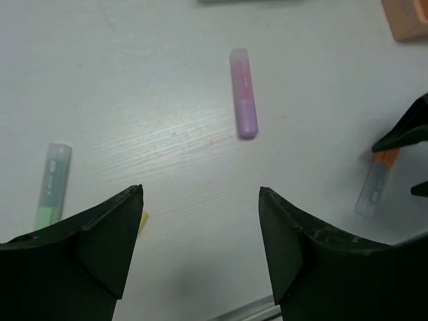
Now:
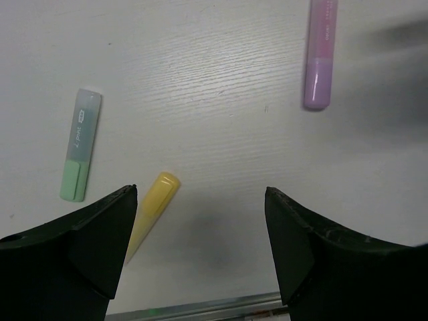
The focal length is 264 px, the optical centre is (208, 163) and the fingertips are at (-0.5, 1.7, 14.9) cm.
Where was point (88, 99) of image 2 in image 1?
[58, 151]
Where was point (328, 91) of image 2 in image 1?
[255, 123]
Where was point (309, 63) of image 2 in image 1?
[237, 104]
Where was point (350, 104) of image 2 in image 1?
[275, 131]
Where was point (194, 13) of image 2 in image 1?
[144, 77]
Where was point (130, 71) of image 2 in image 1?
[95, 125]
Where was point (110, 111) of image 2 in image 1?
[78, 160]
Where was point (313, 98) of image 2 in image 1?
[247, 129]
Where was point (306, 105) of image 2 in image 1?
[242, 135]
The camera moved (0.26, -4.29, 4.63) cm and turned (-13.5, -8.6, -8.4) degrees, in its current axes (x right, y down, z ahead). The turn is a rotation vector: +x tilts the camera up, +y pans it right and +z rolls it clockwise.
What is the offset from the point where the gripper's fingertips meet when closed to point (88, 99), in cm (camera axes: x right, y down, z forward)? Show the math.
In image 1: (58, 151)
Lens distortion: small
Without the rotation = (58, 151) rotated by (13.5, 8.6, 8.4) degrees = (109, 71)
Shift in y = 71 - 99 = -28 px
Pixels from centre = 71 - 163 = -92 px
Depth = (focal length × move down - pixels from centre × move ahead) / shift = (264 × (-4.29) - (-92) × 4.63) / (-28) = (-1132.56 - (-425.96)) / (-28) = -706.6 / (-28) = 25.2 cm
Right of the camera ≈ -11.6 cm
Down from the camera ≈ -6.1 cm
Offset = (right, down, depth) - fingertips = (-11.6, -6.1, 25.2) - (-0.5, 1.7, 14.9) = (-11.1, -7.8, 10.3) cm
Between the fingers? no
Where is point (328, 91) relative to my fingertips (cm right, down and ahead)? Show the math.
In image 1: (255, 123)
Lens distortion: small
Without the rotation = (255, 123) rotated by (13.5, 8.6, 8.4) degrees = (313, 64)
Shift in y = 64 - 91 = -27 px
Pixels from centre = 64 - 163 = -99 px
Depth = (focal length × move down - pixels from centre × move ahead) / shift = (264 × (-4.29) - (-99) × 4.63) / (-27) = (-1132.56 - (-458.37)) / (-27) = -674.19 / (-27) = 25.0 cm
Right of the camera = (x - centre x) × depth / focal length = (328 - 208) × 25.0 / 264 = 11.4 cm
Down from the camera = (y - centre y) × depth / focal length = (91 - 163) × 25.0 / 264 = -6.8 cm
Offset = (right, down, depth) - fingertips = (11.4, -6.8, 25.0) - (-0.5, 1.7, 14.9) = (11.9, -8.5, 10.1) cm
Between the fingers? no
